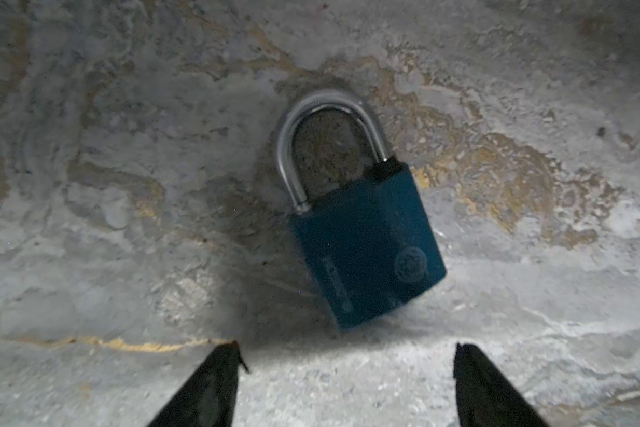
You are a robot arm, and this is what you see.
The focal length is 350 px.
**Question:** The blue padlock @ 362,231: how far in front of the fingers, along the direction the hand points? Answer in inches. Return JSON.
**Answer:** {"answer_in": 0.7}

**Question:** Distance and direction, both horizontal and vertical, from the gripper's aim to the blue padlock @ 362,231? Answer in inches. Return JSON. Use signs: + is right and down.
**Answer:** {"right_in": 0.2, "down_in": -1.2}

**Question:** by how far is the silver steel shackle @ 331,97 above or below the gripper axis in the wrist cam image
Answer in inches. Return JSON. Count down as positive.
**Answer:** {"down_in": -2.3}

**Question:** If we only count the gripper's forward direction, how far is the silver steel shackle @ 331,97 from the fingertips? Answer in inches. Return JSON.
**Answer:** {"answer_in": 1.5}

